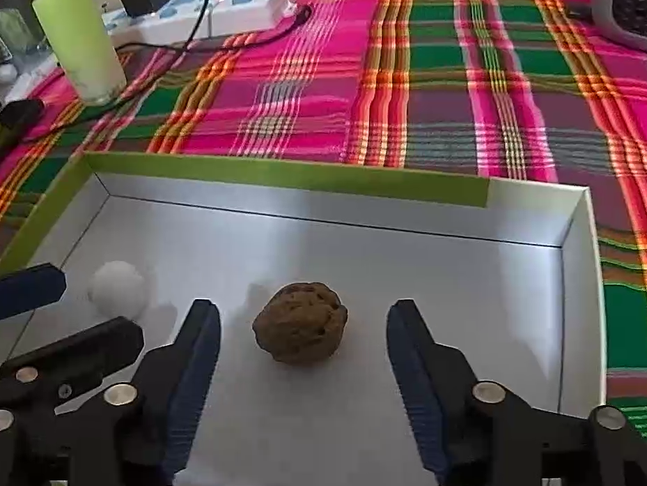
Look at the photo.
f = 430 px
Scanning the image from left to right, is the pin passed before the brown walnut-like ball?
yes
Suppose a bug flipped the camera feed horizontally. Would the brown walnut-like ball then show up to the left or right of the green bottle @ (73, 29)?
left
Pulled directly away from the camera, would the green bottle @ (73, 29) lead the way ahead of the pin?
yes
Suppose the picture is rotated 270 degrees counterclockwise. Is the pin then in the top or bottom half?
top
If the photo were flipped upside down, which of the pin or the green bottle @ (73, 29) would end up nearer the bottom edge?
the green bottle
